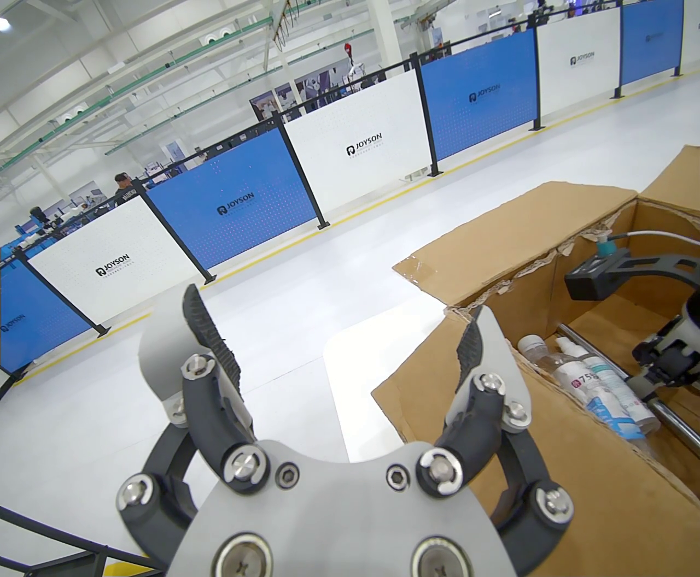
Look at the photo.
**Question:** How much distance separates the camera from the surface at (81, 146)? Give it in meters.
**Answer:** approximately 6.808 meters

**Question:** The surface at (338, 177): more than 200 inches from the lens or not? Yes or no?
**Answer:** no

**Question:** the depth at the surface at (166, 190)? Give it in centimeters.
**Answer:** approximately 241.8 centimeters

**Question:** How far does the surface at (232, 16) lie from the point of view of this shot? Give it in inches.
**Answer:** approximately 234.3 inches

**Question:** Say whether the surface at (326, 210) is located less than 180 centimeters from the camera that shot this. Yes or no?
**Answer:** no

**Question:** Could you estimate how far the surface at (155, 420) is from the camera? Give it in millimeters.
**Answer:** approximately 1545 millimeters

